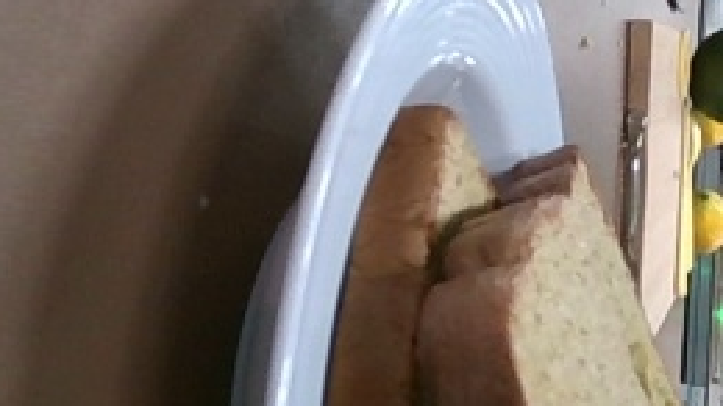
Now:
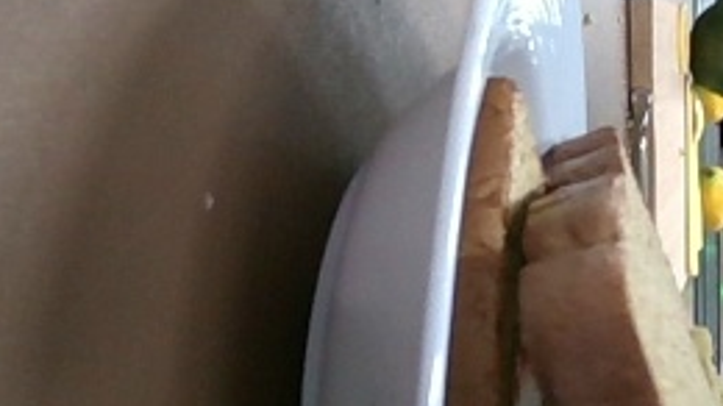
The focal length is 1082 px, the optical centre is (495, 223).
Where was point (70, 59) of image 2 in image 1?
[87, 72]
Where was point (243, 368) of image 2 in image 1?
[225, 353]
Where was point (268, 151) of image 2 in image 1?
[260, 158]
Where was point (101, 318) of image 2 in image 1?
[100, 300]
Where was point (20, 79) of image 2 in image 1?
[43, 88]
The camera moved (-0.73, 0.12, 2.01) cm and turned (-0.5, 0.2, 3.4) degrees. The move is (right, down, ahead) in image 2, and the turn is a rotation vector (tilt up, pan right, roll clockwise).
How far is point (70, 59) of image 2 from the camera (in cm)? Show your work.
Same point in image 1: (87, 72)
Lens distortion: small
With the camera's turn undone = (87, 72) rotated by (0.5, -0.2, -3.4) degrees = (74, 87)
Disparity in y = 87 − 59 = 28 px
Pixels from centre = 87 − 223 = -136 px
Depth = (focal length × move down − pixels from centre × move ahead) / disparity = (1082 × 0.12 − (-136) × 2.01) / 28 = (129.84 − (-273.36)) / 28 = 403.2 / 28 = 14.4 cm
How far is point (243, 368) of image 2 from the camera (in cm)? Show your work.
Same point in image 1: (225, 353)
Lens distortion: small
With the camera's turn undone = (225, 353) rotated by (0.5, -0.2, -3.4) degrees = (229, 359)
Disparity in x = 229 − 243 = -14 px
Pixels from centre = 229 − 495 = -266 px
Depth = (focal length × move right − pixels from centre × move ahead) / disparity = (1082 × (-0.73) − (-266) × 2.01) / (-14) = (-789.86 − (-534.66)) / (-14) = -255.2 / (-14) = 18.2 cm
